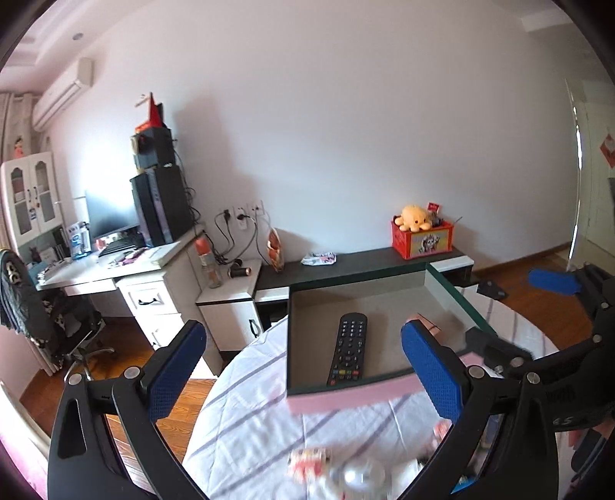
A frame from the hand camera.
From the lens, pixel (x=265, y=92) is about 105.6 centimetres away.
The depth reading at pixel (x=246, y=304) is 106.4 centimetres.
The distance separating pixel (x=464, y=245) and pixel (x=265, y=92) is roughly 161.5 centimetres.
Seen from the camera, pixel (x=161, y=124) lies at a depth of 93.2 centimetres.
